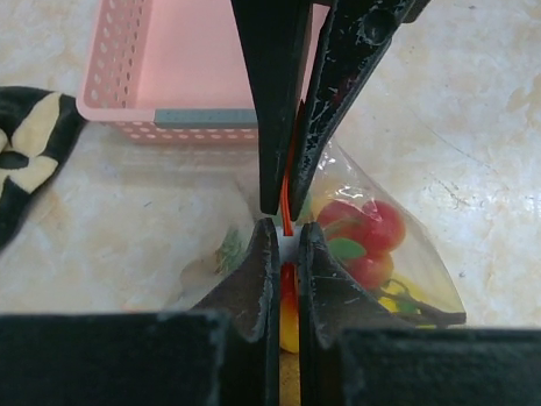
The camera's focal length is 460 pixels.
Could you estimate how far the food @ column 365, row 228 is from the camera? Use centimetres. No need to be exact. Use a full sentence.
The camera sees the food @ column 365, row 228 at a depth of 19 centimeters.
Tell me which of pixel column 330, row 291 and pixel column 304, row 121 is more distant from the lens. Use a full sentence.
Comparing pixel column 304, row 121 and pixel column 330, row 291, the more distant object is pixel column 304, row 121.
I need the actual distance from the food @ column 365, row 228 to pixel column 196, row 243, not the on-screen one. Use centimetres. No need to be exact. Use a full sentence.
Measured in 3D, the distance from the food @ column 365, row 228 to pixel column 196, row 243 is 24 centimeters.
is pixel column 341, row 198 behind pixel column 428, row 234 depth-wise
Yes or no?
No
